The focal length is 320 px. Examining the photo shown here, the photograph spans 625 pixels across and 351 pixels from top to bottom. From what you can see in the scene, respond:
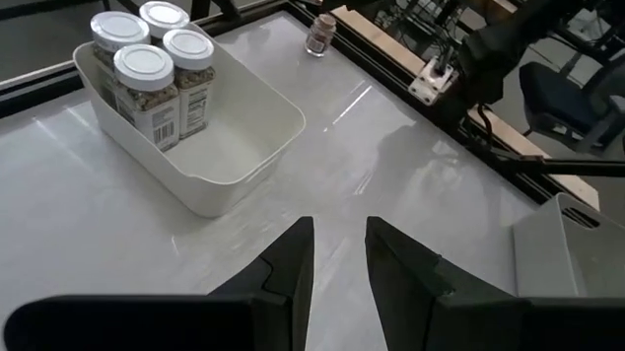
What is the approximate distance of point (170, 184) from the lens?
1.011 ft

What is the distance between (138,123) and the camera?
0.935 ft

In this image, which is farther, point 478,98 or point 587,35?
point 587,35

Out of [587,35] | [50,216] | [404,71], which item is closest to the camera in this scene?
[50,216]

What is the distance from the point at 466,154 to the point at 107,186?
0.527 m

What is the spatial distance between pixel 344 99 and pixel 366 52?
163 millimetres

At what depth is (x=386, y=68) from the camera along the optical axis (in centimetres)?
60.7

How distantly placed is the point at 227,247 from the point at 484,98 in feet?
1.479

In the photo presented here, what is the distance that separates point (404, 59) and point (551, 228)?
40.3 cm

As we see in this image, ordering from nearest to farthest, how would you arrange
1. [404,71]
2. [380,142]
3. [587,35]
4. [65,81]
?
[65,81] → [380,142] → [404,71] → [587,35]

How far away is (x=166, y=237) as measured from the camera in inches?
11.72

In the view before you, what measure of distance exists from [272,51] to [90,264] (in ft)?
1.290

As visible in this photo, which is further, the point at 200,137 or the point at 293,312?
the point at 200,137

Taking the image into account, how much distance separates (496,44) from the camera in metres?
0.447

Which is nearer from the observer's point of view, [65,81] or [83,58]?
[83,58]

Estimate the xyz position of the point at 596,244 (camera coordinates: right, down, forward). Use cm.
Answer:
(41.8, 10.1, 46.2)

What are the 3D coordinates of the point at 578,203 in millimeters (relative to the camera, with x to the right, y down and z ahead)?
(377, 40, 446)

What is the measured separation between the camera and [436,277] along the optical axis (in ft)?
0.211

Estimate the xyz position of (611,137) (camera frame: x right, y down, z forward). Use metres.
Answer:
(1.464, -0.186, 1.540)

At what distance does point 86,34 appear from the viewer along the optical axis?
59.95 inches

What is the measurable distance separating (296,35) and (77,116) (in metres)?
0.371

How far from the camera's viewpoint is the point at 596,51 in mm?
1313

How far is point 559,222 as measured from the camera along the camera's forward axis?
402 mm
